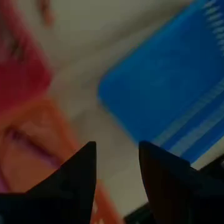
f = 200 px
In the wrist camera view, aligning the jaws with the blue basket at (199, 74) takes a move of 10.0 centimeters to the right and 2.0 centimeters up.
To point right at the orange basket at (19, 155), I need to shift 9.1 centimeters to the left and 4.9 centimeters down.
